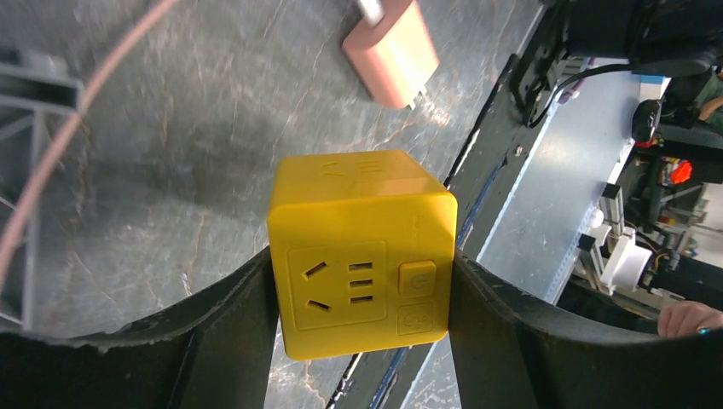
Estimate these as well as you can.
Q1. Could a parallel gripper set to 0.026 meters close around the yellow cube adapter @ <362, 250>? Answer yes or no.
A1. No

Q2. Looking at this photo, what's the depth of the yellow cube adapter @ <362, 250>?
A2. Approximately 112 millimeters.

